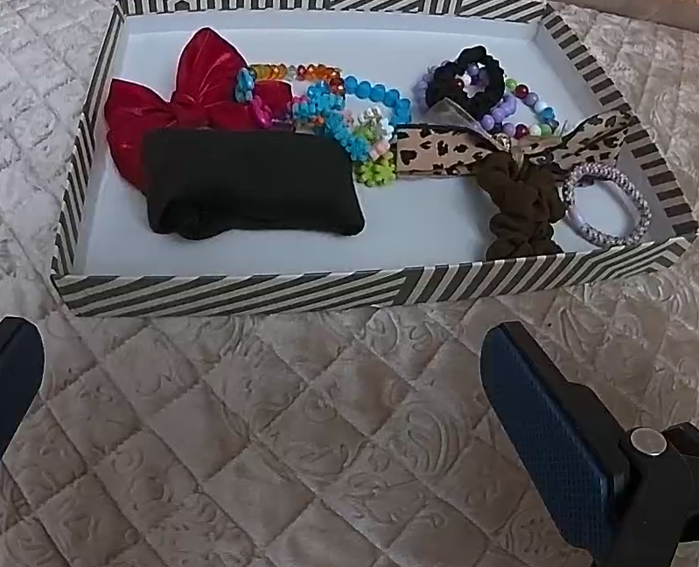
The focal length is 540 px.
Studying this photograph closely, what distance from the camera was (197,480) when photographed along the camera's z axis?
19.9cm

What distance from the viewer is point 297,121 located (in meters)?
0.279

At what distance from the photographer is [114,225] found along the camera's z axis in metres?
0.250

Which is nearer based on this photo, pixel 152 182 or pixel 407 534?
pixel 407 534

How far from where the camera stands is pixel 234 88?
280 mm

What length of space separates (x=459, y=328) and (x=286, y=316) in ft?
0.268

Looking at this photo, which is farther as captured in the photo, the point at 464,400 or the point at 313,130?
the point at 313,130

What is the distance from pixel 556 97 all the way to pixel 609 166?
0.086m

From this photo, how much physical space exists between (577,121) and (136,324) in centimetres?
31.3

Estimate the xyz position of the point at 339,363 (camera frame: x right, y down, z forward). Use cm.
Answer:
(-0.4, 3.5, 23.6)

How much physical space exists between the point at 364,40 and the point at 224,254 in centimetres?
20.2

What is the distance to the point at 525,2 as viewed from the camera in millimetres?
364

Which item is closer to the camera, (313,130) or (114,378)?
(114,378)

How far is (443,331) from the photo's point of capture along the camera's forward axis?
252 mm

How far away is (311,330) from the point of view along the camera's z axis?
0.242 m

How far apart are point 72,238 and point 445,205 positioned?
190 mm

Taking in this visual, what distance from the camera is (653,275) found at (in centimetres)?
28.8

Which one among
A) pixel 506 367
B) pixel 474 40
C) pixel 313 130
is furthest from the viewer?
pixel 474 40

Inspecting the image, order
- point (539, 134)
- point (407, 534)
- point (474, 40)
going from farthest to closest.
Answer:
1. point (474, 40)
2. point (539, 134)
3. point (407, 534)

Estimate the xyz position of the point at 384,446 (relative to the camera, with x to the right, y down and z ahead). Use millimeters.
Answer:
(16, 68, 219)

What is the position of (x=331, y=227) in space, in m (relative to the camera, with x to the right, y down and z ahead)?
(-0.009, -0.027, 0.265)

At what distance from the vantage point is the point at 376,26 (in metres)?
0.364

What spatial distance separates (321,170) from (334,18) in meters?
0.163
